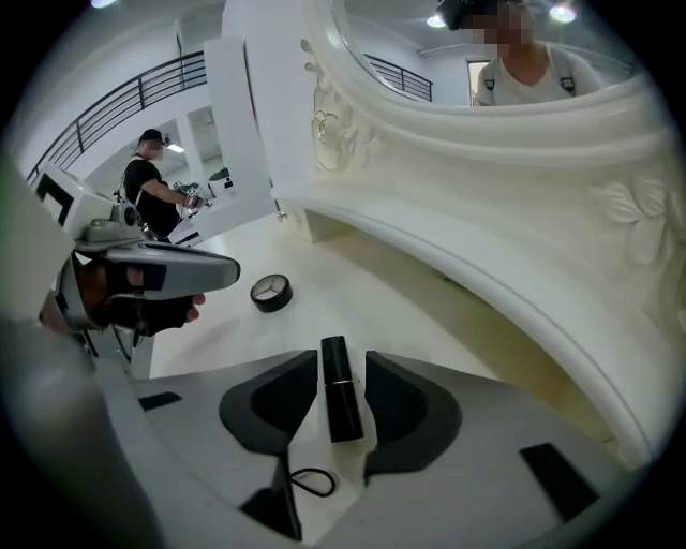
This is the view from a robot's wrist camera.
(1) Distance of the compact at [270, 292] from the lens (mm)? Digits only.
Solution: 179
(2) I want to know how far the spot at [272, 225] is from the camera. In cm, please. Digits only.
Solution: 39
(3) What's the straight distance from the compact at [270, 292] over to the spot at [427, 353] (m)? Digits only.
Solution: 0.17
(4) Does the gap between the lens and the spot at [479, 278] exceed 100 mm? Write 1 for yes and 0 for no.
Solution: 0
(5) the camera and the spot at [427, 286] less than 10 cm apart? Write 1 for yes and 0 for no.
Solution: 0
